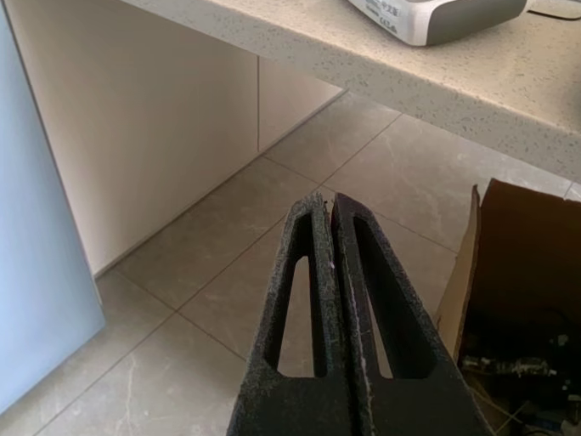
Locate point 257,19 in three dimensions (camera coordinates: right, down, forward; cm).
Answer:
(-3.1, -18.9, 52.7)

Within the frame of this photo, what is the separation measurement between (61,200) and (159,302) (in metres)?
0.42

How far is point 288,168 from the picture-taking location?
5.433 feet

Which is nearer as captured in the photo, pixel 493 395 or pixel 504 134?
pixel 504 134

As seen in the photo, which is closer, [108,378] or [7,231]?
[7,231]

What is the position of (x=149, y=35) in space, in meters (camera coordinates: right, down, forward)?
(-0.269, -0.349, 1.056)

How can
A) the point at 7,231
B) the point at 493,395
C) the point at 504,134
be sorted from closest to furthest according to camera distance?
the point at 504,134 < the point at 7,231 < the point at 493,395

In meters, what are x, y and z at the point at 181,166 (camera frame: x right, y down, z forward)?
(-0.258, -0.123, 1.307)

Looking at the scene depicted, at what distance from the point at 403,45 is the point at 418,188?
1144 mm

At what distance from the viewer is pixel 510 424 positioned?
109.6 centimetres

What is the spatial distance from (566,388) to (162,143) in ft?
3.17

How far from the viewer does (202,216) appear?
1.50m

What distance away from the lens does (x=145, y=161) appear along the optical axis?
120.1 cm

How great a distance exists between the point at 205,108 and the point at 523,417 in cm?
94.9

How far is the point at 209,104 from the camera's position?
4.256 feet

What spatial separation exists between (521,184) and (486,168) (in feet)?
0.37

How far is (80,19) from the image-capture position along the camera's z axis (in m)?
0.92

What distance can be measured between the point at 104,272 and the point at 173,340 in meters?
0.26

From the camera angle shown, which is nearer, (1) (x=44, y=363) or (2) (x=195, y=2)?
(2) (x=195, y=2)

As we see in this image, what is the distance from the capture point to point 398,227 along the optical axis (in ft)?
4.91

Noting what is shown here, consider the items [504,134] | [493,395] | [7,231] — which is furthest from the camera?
[493,395]

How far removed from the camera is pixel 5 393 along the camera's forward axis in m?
1.04

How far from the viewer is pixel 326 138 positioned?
1764mm
